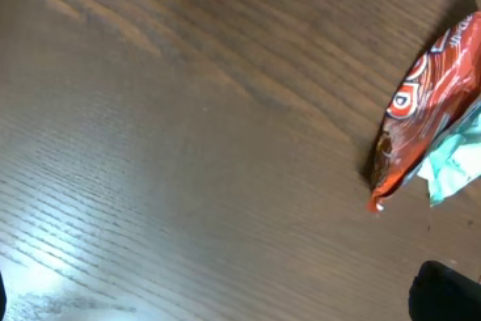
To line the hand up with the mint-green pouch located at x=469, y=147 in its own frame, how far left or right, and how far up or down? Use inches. The gripper should go 7.4 inches to the right and 2.7 inches down.
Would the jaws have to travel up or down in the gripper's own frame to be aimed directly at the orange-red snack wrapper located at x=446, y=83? Move down.
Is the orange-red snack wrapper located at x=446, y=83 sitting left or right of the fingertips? I'd say right.
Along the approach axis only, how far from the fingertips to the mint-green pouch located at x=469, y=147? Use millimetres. About 196 millimetres.
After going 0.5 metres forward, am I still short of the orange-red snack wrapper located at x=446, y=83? no
